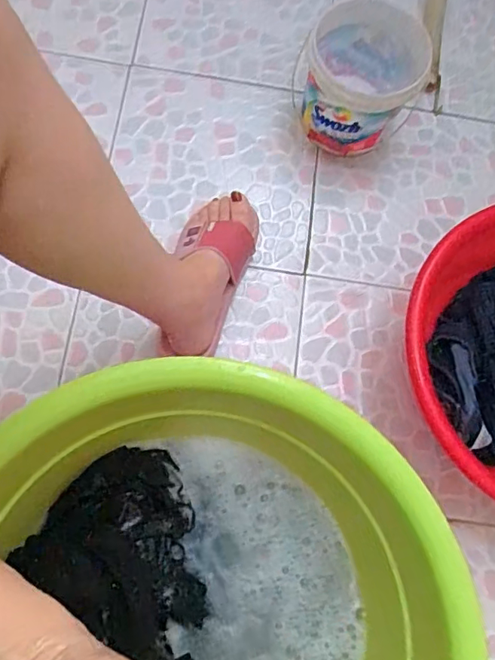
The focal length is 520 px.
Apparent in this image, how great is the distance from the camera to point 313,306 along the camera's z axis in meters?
0.708

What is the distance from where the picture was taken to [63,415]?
462mm

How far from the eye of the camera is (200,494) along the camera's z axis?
0.578m

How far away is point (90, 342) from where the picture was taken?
0.663 metres

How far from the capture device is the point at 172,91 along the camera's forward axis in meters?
0.781

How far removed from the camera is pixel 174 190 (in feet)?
2.420

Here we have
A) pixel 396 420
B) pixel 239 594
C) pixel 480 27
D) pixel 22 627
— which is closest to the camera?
pixel 22 627

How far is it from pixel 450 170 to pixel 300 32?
0.311 meters

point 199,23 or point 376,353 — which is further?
point 199,23

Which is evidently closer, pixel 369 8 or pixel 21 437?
pixel 21 437

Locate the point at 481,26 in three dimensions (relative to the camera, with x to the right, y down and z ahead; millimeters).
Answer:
(370, -481, 845)

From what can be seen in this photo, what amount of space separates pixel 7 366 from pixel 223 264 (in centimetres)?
29.9

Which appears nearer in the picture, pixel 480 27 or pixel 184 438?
pixel 184 438

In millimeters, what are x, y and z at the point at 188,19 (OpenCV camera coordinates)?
(-91, -481, 815)

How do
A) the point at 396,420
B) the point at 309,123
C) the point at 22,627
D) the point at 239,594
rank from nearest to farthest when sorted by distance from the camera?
the point at 22,627 < the point at 239,594 < the point at 396,420 < the point at 309,123

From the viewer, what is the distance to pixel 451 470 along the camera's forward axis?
0.653 meters

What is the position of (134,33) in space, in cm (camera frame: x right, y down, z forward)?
(-17.4, -45.5, 80.6)

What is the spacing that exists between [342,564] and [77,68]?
2.491ft

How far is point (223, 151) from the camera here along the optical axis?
76.1 cm

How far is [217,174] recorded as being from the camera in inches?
29.53

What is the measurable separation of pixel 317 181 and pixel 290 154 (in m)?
0.057

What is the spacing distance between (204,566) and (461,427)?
325 millimetres

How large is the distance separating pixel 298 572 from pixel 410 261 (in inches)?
16.93
